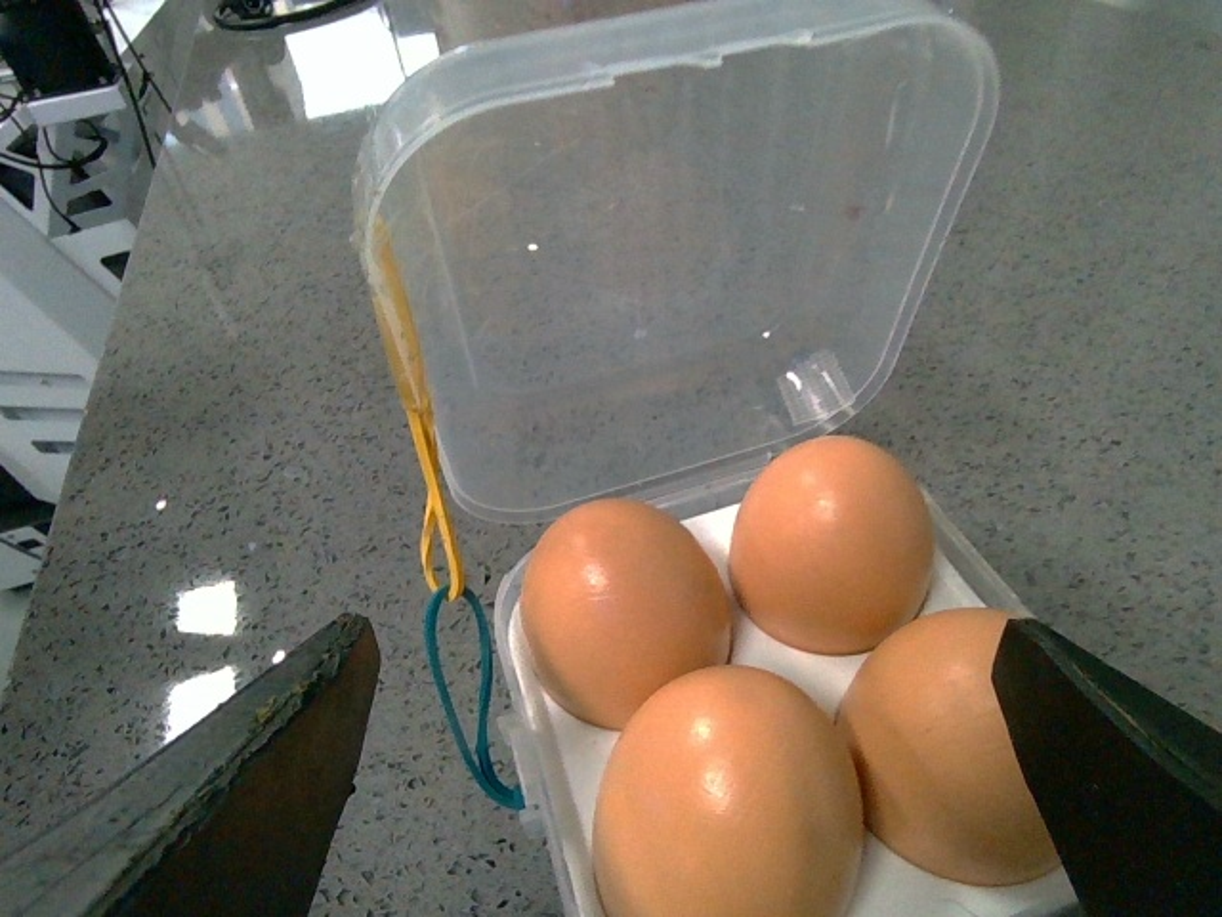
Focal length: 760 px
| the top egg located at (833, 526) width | 4cm. |
